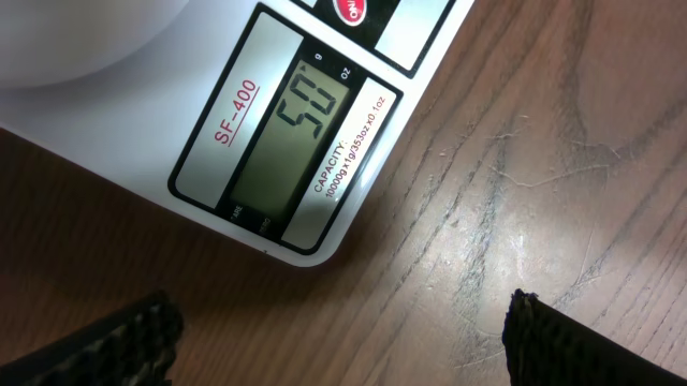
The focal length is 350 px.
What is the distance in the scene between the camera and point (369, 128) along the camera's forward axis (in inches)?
4.94

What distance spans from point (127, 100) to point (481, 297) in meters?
0.158

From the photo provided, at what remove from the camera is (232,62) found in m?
0.114

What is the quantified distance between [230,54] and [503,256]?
13.6cm

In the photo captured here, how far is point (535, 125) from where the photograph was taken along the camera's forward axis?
0.147 metres

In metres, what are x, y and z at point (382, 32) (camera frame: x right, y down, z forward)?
(0.013, -0.056, 0.120)

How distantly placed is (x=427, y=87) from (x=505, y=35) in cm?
3.8

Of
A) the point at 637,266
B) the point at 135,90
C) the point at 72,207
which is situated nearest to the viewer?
the point at 135,90

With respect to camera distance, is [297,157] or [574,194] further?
[574,194]

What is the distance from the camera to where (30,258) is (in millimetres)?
137

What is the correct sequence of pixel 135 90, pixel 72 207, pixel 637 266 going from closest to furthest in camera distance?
pixel 135 90 < pixel 72 207 < pixel 637 266

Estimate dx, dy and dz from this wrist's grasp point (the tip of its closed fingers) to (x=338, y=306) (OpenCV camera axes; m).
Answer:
(-0.002, 0.015, 0.055)

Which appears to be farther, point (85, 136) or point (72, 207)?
point (72, 207)

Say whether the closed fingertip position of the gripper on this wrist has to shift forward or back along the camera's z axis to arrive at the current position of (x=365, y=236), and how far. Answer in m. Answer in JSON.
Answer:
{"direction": "forward", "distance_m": 0.052}

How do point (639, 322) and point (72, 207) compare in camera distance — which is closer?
point (72, 207)

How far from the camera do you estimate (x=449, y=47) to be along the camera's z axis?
14.0cm

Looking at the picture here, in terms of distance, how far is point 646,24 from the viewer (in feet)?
0.478

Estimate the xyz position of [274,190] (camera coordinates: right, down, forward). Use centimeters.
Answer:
(-2.5, -0.1, 12.4)

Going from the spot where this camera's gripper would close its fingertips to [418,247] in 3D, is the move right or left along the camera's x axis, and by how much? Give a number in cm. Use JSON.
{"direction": "right", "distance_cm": 3.2}

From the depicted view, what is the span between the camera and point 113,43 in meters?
0.103

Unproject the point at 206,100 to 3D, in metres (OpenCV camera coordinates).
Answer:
(-0.046, -0.031, 0.114)

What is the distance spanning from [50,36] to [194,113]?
4.2cm

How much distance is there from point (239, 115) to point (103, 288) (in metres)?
0.094

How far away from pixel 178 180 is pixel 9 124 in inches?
2.07

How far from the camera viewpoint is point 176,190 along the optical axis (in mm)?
118

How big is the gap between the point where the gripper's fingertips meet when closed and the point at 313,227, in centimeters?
4.1

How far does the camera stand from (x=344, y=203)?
0.130m
